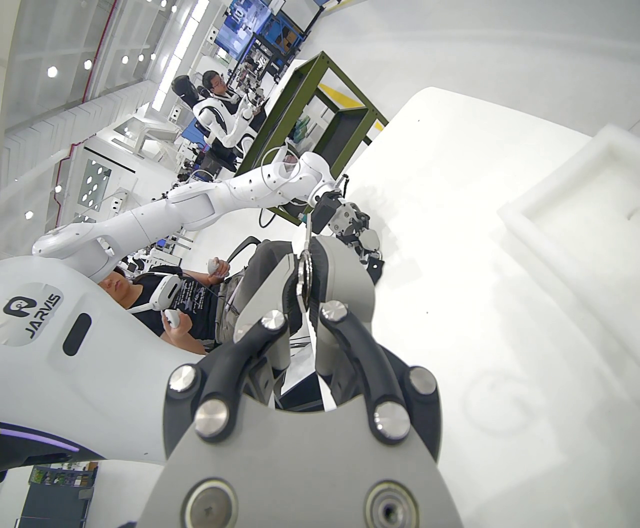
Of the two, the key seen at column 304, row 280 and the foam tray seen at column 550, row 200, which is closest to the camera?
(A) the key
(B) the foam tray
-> A
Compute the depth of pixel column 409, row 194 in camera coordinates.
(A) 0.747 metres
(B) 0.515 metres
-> B
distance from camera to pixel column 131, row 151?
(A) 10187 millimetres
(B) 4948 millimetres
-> B
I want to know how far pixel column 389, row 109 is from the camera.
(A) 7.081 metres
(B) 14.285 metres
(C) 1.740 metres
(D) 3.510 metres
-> C
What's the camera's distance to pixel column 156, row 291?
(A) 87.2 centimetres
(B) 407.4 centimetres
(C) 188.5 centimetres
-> A
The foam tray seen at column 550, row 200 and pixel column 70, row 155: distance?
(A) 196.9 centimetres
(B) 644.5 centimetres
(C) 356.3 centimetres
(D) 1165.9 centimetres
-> B
